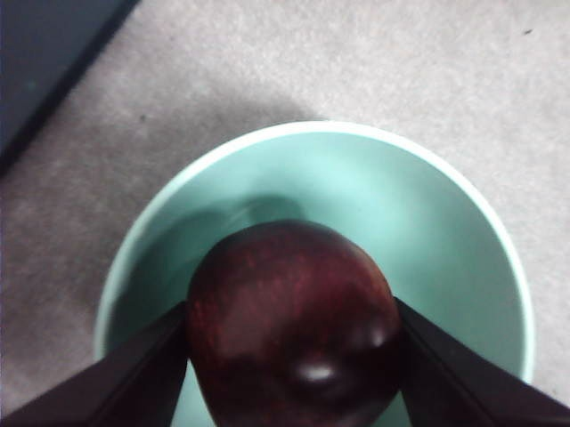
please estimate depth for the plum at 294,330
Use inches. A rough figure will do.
4 in
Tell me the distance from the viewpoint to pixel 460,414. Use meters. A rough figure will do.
0.08 m
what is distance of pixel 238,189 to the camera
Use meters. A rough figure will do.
0.14 m
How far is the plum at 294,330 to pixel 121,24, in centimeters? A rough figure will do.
14 cm
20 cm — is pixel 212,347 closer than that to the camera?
yes
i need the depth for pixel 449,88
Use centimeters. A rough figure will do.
18 cm
